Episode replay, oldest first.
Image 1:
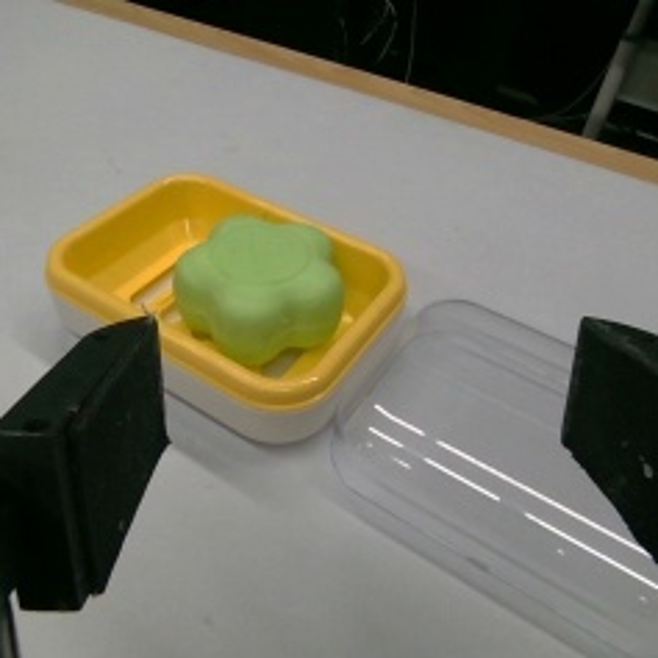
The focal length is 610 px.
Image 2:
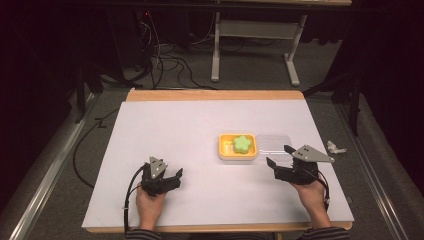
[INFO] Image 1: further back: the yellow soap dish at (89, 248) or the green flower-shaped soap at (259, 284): the yellow soap dish
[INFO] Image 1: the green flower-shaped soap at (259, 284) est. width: 62 mm
